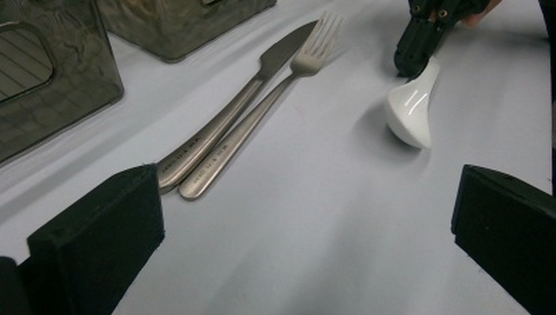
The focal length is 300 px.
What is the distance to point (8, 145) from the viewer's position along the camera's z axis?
0.153 meters

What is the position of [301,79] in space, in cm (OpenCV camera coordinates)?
(1.8, -6.0, 23.1)

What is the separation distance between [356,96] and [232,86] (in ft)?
0.306

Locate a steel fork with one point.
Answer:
[312, 51]

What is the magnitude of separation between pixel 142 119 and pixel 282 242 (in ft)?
0.378

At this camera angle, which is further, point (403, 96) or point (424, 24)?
point (424, 24)

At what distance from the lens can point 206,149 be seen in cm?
17.5

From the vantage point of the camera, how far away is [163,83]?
0.689 feet

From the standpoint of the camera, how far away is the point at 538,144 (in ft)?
0.710

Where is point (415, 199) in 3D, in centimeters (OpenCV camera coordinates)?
(8.0, 2.4, 17.3)

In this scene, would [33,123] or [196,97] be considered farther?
[196,97]

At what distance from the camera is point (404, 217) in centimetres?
16.4

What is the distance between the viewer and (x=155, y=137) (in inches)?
7.04

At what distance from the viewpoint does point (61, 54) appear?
0.150m

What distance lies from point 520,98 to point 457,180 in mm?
131

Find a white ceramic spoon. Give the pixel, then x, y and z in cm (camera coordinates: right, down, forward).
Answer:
[410, 109], at (8.5, -3.1, 19.1)

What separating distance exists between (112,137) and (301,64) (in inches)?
5.79

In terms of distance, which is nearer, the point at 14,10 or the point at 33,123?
the point at 14,10

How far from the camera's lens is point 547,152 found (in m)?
0.212
